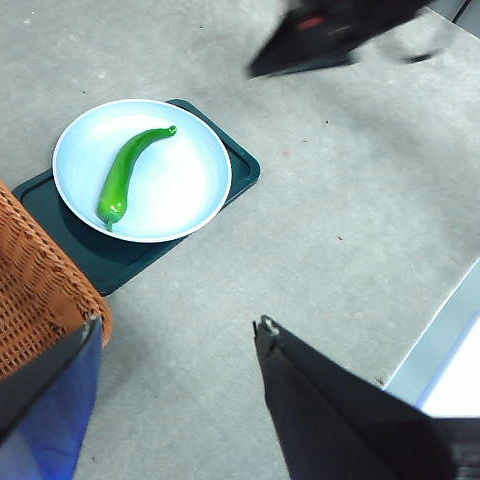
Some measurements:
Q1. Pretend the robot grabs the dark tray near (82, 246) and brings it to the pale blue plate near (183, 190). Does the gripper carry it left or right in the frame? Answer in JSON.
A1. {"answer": "right"}

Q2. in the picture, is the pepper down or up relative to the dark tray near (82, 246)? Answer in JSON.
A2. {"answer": "up"}

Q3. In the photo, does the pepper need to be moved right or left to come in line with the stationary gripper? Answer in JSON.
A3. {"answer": "right"}

